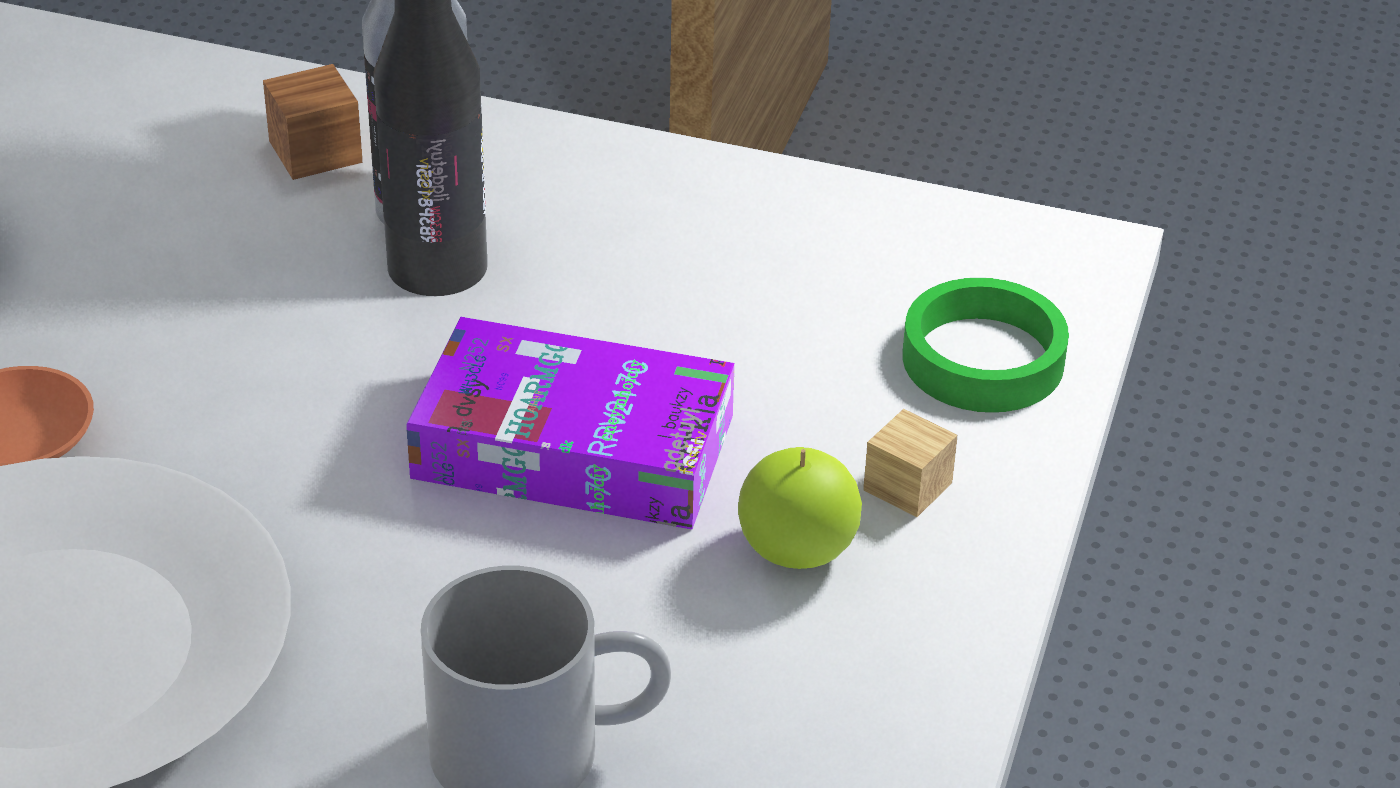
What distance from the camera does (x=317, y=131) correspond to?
1614 mm

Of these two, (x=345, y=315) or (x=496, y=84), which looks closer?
(x=345, y=315)

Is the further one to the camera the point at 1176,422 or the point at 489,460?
the point at 1176,422

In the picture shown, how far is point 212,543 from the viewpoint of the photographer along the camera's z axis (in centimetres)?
135.7

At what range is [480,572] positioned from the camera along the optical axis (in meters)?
1.243

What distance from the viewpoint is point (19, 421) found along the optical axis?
4.733 ft

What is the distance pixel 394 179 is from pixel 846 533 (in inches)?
13.84

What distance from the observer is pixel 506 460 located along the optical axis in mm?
1392

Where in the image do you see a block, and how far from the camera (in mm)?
(910, 462), 1385 mm

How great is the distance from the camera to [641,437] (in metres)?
1.388

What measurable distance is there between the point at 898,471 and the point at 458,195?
0.309 metres

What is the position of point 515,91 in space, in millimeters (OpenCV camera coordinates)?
(-237, -388, 3344)

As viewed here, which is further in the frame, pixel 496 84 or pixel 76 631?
pixel 496 84

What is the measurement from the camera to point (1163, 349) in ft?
9.748

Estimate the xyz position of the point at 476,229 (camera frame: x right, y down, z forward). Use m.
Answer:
(-0.131, -0.096, 1.528)

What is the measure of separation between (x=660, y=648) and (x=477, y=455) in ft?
0.681

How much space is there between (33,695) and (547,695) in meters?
0.275

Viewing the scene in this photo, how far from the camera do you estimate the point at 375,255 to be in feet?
5.154
